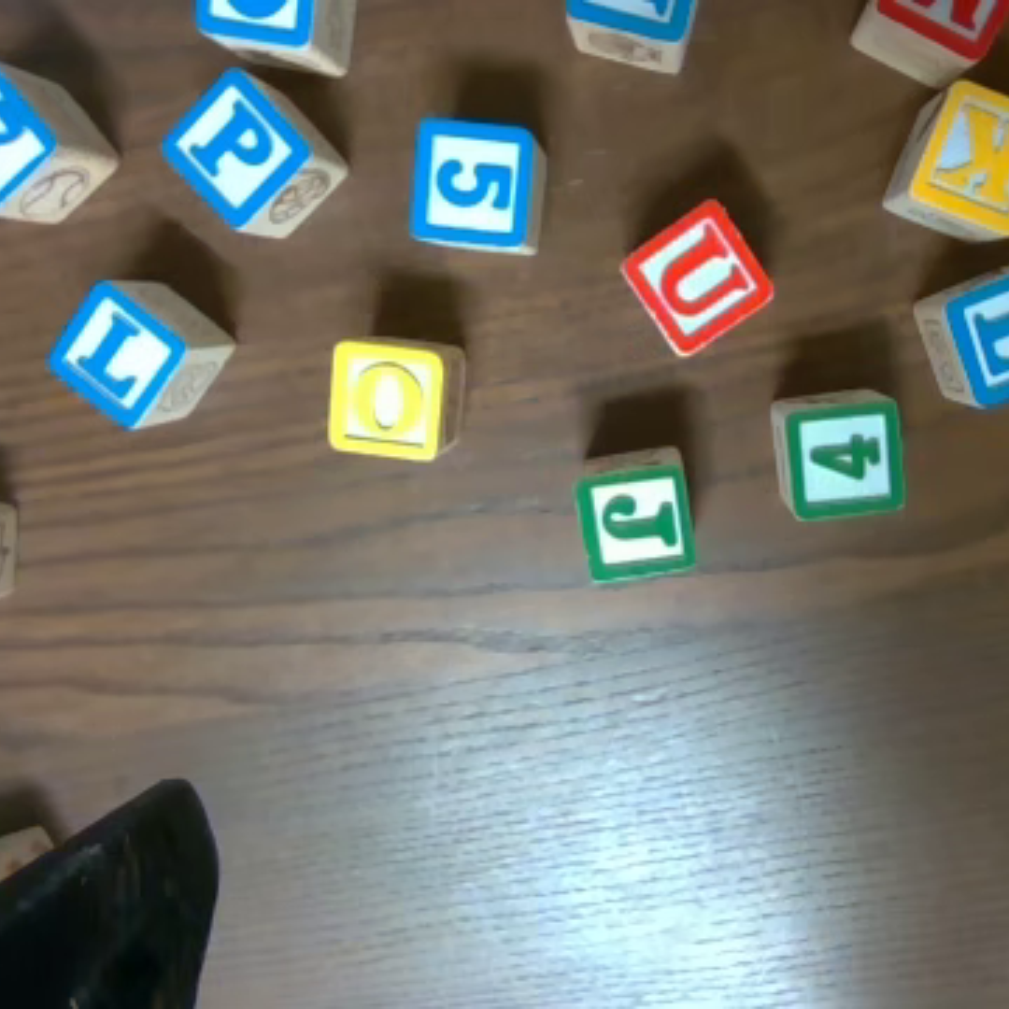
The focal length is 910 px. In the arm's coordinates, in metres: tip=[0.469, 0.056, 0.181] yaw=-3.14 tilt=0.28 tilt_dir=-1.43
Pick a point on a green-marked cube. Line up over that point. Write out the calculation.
Green-marked cube: pixel (632, 486)
Spot straight below the gripper: (644, 540)
Offset right in the picture ≈ -0.003 m
Offset up in the picture ≈ 0.015 m
Picture right, in the arm's axes = (cos(yaw), sin(yaw)) = (cos(-3.14), sin(-3.14)) = (-1.000, -0.002)
Picture up, in the arm's axes = (-sin(yaw), cos(yaw)) = (0.002, -1.000)
Move = offset right × picture right + offset up × picture up = -0.003 × (-1.000, -0.002) + 0.015 × (0.002, -1.000) = (0.003, -0.015) m
Goal = tip + move = (0.469, 0.056) + (0.003, -0.015) = (0.472, 0.041) m
Length of the move = √(0.003² + (-0.015)²) = 0.015 m
Already lined up (within 0.02 m)? 0.015 < 0.02, so yes
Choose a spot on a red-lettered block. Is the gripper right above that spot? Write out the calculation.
Red-lettered block: pixel (699, 281)
Spot straight below the gripper: (644, 540)
Offset right in the picture ≈ 0.014 m
Offset up in the picture ≈ 0.069 m
Picture right, in the arm's axes = (cos(yaw), sin(yaw)) = (cos(-3.14), sin(-3.14)) = (-1.000, -0.002)
Picture up, in the arm's axes = (-sin(yaw), cos(yaw)) = (0.002, -1.000)
Move = offset right × picture right + offset up × picture up = 0.014 × (-1.000, -0.002) + 0.069 × (0.002, -1.000) = (-0.014, -0.069) m
Goal = tip + move = (0.469, 0.056) + (-0.014, -0.069) = (0.455, -0.013) m
Length of the move = √((-0.014)² + (-0.069)²) = 0.070 m
Lined up (within 0.02 m)? 0.070 ≥ 0.02, so no
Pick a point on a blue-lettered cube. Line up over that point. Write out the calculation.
Blue-lettered cube: pixel (250, 152)
Spot straight below the gripper: (644, 540)
Offset right in the picture ≈ -0.103 m
Offset up in the picture ≈ 0.102 m
Picture right, in the arm's axes = (cos(yaw), sin(yaw)) = (cos(-3.14), sin(-3.14)) = (-1.000, -0.002)
Picture up, in the arm's axes = (-sin(yaw), cos(yaw)) = (0.002, -1.000)
Move = offset right × picture right + offset up × picture up = -0.103 × (-1.000, -0.002) + 0.102 × (0.002, -1.000) = (0.103, -0.102) m
Goal = tip + move = (0.469, 0.056) + (0.103, -0.102) = (0.572, -0.046) m
Length of the move = √(0.103² + (-0.102)²) = 0.145 m
Already lined up (within 0.02 m)? 0.145 ≥ 0.02, so no
